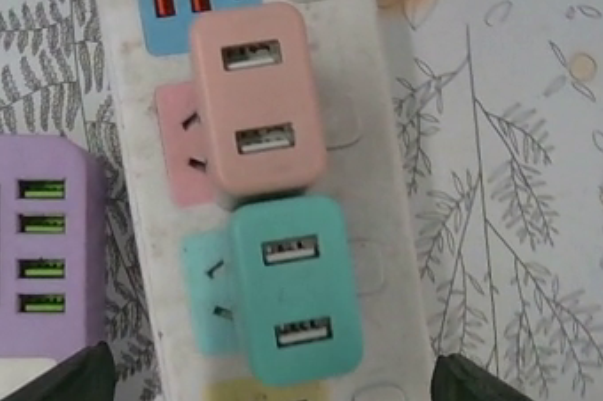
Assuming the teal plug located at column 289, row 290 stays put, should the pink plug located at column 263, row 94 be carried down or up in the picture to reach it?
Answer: Down.
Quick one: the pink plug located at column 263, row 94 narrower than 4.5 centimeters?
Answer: Yes.
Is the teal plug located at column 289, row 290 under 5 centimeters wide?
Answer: Yes.
